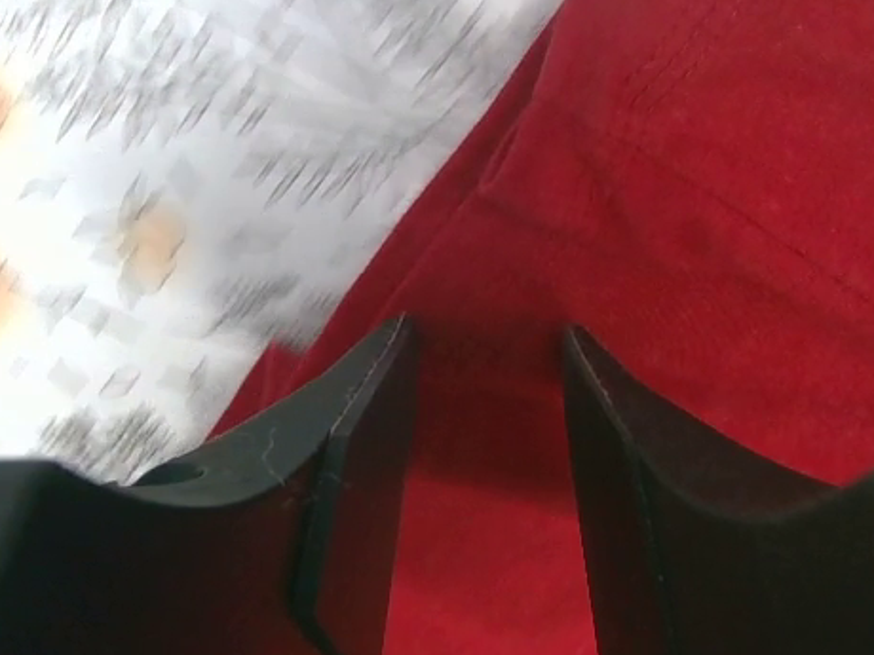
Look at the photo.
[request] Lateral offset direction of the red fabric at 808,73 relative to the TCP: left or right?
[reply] Right
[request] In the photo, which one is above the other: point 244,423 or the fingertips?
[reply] The fingertips
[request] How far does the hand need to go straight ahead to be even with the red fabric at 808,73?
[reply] 0.016 m
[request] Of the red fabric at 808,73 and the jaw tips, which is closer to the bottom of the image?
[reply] The jaw tips
